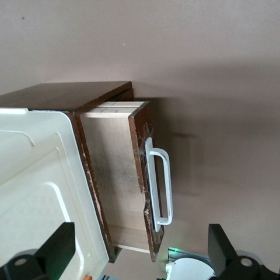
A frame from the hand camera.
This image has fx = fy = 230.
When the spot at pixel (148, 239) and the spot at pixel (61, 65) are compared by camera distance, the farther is the spot at pixel (61, 65).
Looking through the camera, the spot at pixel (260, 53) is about 0.391 m away.
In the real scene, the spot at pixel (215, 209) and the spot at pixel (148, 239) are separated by 0.240 m, point to point.
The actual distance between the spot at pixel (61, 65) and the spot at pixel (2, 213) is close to 0.399 m.
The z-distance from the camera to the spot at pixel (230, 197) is 0.557 m.
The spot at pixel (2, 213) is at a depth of 0.276 m.
